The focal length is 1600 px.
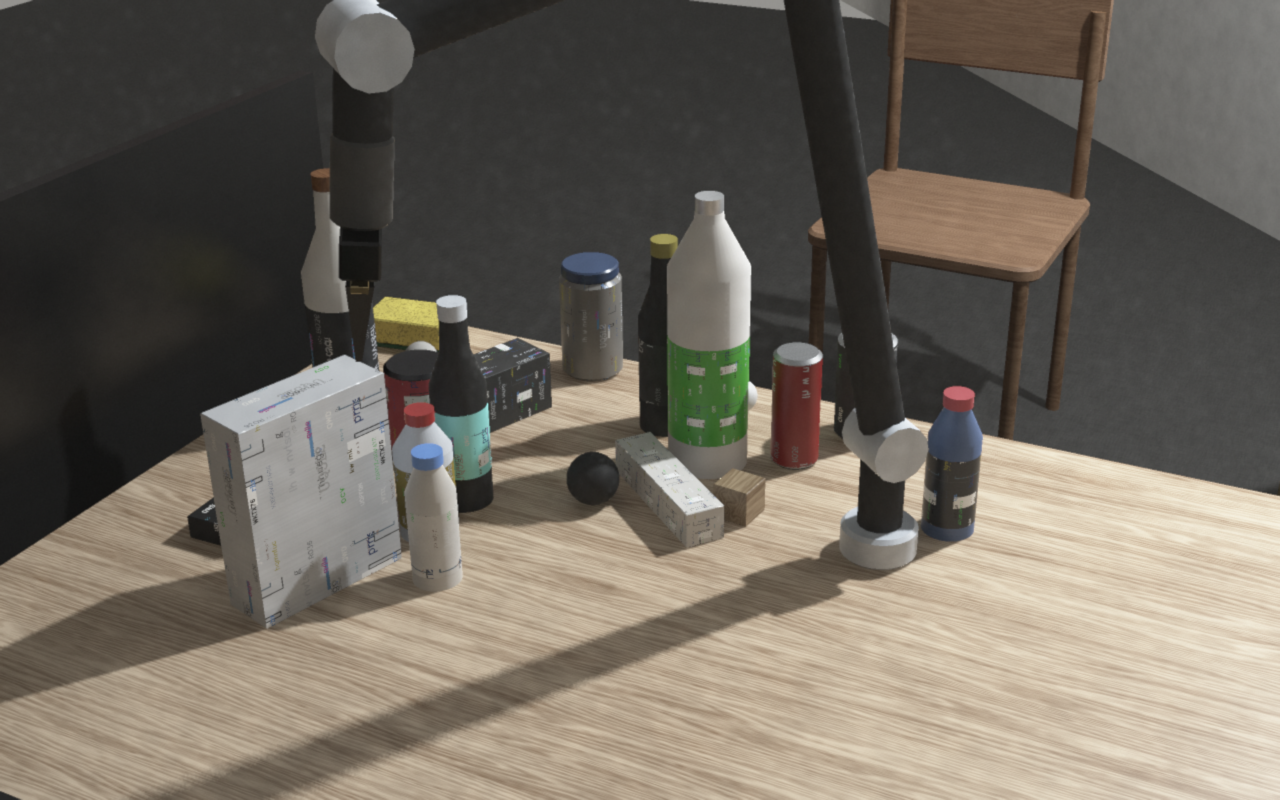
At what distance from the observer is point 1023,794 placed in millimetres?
1291

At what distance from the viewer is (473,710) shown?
139.7 centimetres

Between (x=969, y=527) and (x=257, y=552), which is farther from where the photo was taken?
(x=969, y=527)

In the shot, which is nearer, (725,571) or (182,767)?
(182,767)

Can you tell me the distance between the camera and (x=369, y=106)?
118.3 centimetres

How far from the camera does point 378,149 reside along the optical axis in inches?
47.24

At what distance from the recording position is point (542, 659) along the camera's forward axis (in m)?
1.461

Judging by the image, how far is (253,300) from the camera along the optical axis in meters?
2.050

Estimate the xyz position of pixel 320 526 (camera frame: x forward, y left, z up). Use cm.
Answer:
(151.9, 30.3, -12.0)

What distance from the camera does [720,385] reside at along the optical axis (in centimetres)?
169.6

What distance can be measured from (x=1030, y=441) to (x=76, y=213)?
6.621ft

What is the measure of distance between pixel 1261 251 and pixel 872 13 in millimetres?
2521

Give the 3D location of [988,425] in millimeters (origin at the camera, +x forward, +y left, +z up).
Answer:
(3242, -707, -52)

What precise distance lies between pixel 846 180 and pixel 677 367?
38.0 centimetres

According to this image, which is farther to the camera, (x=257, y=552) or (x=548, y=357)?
(x=548, y=357)

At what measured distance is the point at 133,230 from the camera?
1832 mm

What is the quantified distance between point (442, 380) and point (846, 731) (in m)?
0.551
